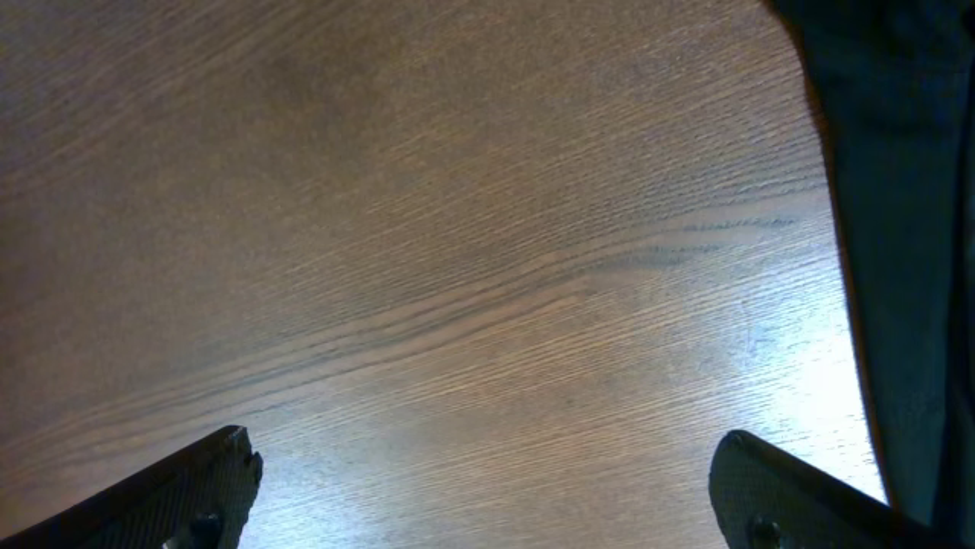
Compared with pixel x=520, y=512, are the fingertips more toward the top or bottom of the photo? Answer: top
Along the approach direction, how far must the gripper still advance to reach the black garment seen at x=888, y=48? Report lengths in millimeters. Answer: about 145 mm
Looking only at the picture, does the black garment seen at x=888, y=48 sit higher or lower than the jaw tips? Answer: higher
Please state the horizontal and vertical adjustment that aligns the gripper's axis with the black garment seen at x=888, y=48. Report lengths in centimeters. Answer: right 16.1 cm / up 7.1 cm
